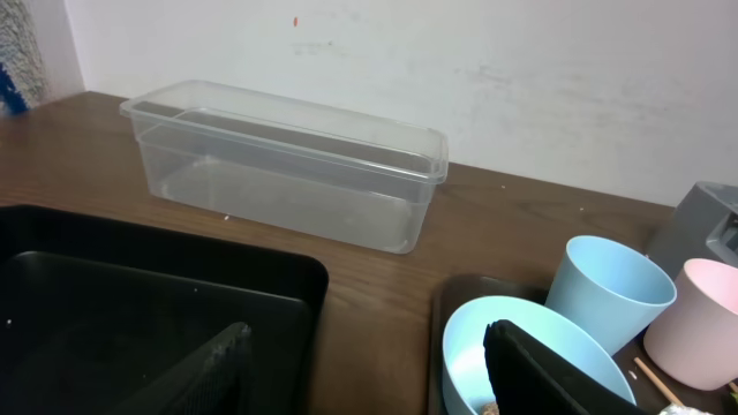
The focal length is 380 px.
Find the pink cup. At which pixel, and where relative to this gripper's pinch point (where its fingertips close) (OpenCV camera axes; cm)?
(698, 323), offset (24.3, 5.2, 18.0)

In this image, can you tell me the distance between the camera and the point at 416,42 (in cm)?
53.9

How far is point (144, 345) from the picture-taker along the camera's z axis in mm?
258

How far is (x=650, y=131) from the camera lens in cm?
56.0

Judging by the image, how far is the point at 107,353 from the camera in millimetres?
249

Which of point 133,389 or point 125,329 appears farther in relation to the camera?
point 125,329

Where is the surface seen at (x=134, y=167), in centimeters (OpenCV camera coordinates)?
(-29.0, -4.9, 45.3)

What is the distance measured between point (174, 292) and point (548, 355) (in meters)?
0.302

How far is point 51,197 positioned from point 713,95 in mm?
840

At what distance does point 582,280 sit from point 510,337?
0.227 m

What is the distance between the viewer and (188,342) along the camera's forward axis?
0.265m

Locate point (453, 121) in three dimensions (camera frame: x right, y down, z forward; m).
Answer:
(0.129, -0.136, 0.589)

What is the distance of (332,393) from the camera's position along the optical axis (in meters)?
0.254

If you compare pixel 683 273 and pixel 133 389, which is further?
pixel 683 273

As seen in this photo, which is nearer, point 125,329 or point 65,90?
point 125,329

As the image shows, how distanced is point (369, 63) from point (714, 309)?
48.2cm

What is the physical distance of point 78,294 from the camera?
11.19 inches

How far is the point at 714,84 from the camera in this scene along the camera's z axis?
1.705 ft

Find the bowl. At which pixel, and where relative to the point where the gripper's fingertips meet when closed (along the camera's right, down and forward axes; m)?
(468,353), offset (0.074, 0.076, 0.186)
